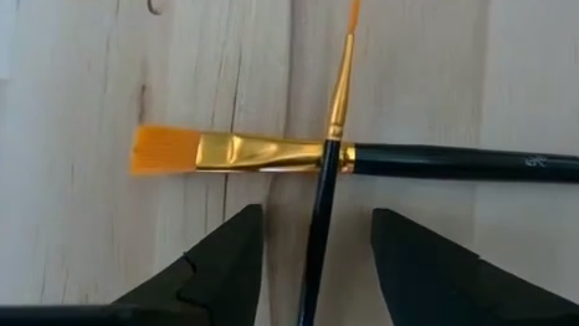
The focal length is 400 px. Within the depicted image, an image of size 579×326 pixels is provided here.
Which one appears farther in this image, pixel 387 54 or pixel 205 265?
pixel 387 54

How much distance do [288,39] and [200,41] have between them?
0.078 feet

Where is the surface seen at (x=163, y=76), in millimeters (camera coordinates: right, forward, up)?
(-34, 107, 23)

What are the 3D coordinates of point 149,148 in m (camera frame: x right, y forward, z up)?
(-0.037, 0.105, 0.004)

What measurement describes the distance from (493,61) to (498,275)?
0.214 ft

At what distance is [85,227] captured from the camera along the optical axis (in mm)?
107

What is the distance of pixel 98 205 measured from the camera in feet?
0.351

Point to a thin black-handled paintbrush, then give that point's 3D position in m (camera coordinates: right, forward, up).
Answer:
[312, 251], at (0.006, 0.107, -0.023)

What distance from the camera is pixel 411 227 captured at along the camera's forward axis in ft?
0.302

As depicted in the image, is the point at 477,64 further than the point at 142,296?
Yes

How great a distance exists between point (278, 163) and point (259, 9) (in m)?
0.042

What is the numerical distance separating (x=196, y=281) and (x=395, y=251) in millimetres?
46

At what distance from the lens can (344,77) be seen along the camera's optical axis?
0.355 feet

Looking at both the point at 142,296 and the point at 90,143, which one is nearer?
the point at 142,296

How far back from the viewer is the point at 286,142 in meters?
0.106

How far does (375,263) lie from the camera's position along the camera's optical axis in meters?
0.105

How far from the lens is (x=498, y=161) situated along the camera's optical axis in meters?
0.107

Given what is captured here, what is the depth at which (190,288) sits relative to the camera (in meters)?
0.064
